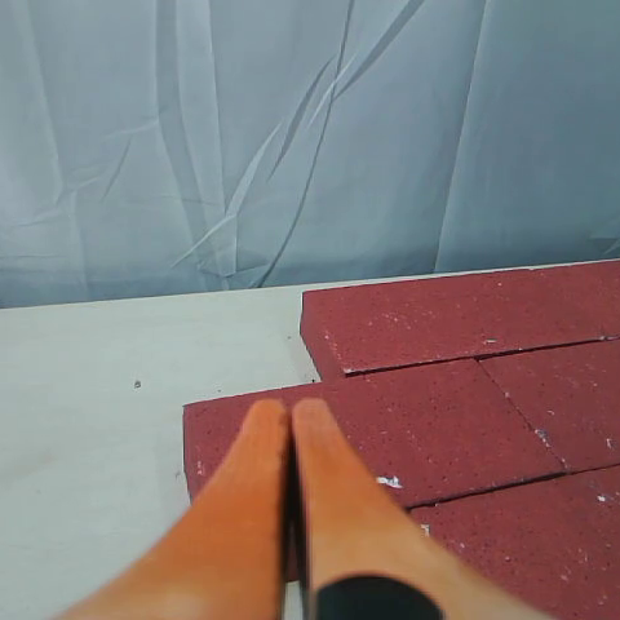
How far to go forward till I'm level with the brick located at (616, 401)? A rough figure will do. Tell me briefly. Roughly 32 centimetres.
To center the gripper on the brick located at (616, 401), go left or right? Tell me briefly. Right, that's it.
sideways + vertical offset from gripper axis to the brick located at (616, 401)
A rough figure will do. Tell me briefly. Go 25 centimetres right and 18 centimetres down.
